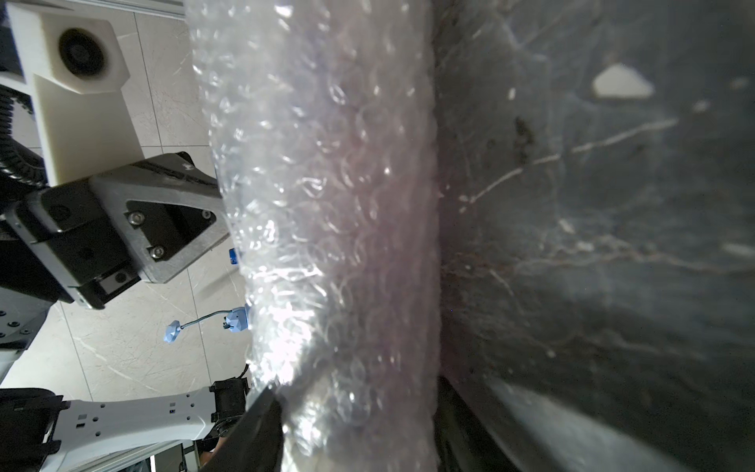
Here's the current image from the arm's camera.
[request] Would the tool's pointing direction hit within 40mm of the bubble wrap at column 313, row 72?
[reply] No
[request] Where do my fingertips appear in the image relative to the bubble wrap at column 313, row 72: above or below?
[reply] Below
